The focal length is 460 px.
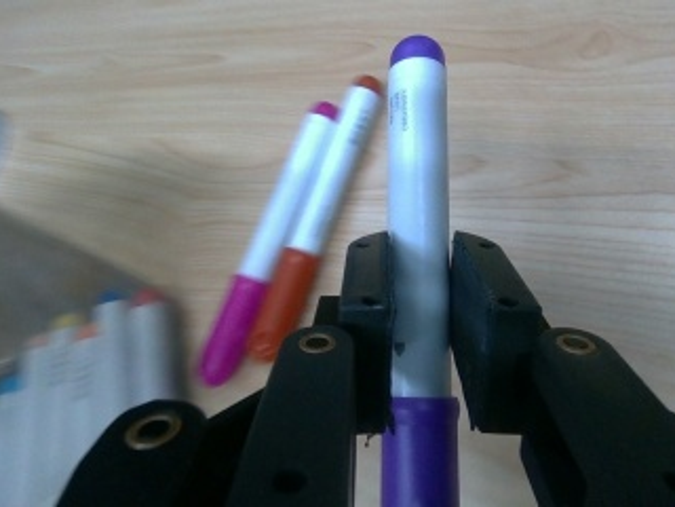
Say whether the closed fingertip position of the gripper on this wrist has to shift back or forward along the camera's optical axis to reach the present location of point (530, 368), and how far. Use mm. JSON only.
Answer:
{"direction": "back", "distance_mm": 42}

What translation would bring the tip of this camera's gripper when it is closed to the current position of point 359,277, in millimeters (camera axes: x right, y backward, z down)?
(-14, 25, -2)

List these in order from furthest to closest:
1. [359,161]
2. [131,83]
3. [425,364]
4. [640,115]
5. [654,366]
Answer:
[131,83]
[359,161]
[640,115]
[654,366]
[425,364]

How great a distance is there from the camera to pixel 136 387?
0.20 m

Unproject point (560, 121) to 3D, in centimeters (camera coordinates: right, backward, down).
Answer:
(9.0, -17.9, -5.4)

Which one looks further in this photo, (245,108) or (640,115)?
(245,108)

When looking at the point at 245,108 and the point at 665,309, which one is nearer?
the point at 665,309

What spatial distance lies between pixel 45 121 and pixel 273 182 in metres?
0.20

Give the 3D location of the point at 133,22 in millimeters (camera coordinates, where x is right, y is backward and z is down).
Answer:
(-140, -327, -160)

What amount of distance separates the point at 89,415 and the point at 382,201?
0.505 ft

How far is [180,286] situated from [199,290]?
0.01 m

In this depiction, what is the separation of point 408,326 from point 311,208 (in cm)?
11.1

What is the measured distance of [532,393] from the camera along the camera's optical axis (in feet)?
0.22

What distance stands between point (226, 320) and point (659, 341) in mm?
160

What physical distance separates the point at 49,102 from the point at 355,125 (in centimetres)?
25.2

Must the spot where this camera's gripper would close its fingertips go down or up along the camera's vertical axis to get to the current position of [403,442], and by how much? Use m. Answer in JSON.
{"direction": "down", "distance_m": 0.030}

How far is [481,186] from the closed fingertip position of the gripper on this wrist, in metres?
0.09

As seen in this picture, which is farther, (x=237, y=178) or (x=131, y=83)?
(x=131, y=83)

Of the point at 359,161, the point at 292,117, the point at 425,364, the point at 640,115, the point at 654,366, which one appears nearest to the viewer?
the point at 425,364

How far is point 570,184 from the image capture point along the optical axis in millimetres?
169

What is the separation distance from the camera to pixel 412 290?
0.10 metres

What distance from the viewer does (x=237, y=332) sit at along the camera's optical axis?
19.3 cm

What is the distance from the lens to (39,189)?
1.002 feet

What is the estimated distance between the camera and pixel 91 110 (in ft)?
1.02

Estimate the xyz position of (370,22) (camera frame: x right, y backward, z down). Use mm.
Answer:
(17, -238, -121)

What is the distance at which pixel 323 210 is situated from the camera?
19.4cm

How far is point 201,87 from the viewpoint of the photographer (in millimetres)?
275
